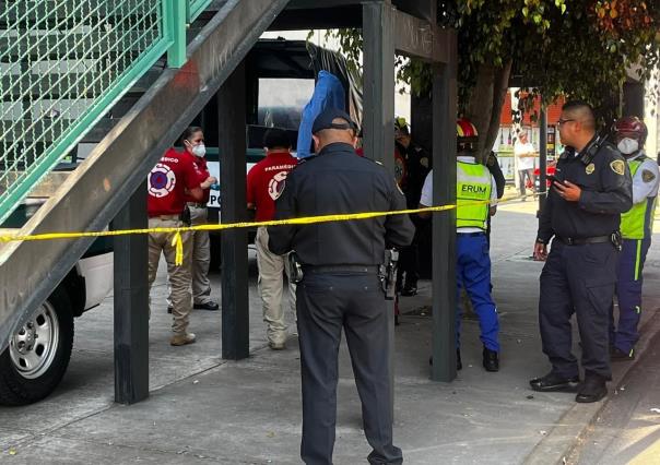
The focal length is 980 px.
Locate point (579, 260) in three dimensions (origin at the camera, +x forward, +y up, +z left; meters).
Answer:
(6.39, -0.18, -1.64)

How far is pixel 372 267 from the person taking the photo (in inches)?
186

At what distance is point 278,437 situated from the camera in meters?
5.61

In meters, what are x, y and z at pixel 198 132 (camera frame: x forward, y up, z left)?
(8.48, 0.87, 1.14)

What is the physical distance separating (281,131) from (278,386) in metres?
2.26

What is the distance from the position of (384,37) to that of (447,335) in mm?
2293

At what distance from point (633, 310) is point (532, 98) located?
3511 mm

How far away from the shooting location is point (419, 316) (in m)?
9.56

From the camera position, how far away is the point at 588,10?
7324 mm

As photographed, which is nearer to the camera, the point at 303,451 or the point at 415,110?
the point at 303,451

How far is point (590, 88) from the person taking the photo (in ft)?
31.5

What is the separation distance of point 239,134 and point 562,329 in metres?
2.82

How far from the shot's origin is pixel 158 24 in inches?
173

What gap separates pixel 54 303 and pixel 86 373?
3.12 ft

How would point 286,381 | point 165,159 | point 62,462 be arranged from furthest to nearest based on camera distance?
point 165,159 → point 286,381 → point 62,462

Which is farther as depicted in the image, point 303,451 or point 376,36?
point 376,36

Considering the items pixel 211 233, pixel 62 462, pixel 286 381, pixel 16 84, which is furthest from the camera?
pixel 211 233

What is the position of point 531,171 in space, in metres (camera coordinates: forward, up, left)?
(28.06, 1.74, -5.80)

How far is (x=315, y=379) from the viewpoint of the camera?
466 centimetres

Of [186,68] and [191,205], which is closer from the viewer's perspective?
[186,68]

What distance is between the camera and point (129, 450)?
17.6ft

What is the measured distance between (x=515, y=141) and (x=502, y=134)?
3376mm

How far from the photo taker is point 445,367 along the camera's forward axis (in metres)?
6.85
